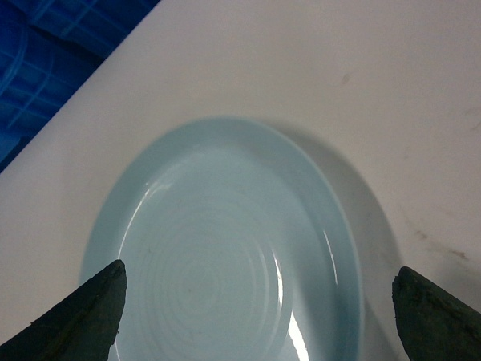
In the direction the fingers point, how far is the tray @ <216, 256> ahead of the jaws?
0.063 m.
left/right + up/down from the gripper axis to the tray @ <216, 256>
0.017 m left, 0.047 m down.
